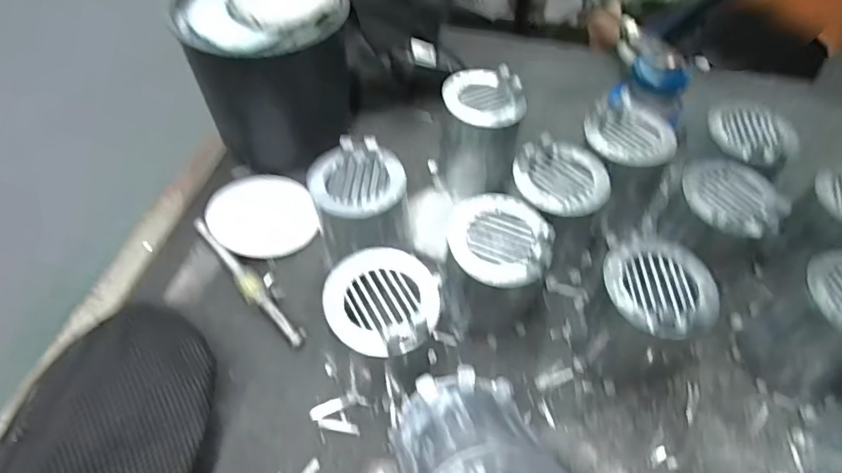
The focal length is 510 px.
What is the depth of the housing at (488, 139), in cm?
58.3
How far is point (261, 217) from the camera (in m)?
0.569
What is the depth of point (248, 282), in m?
0.505
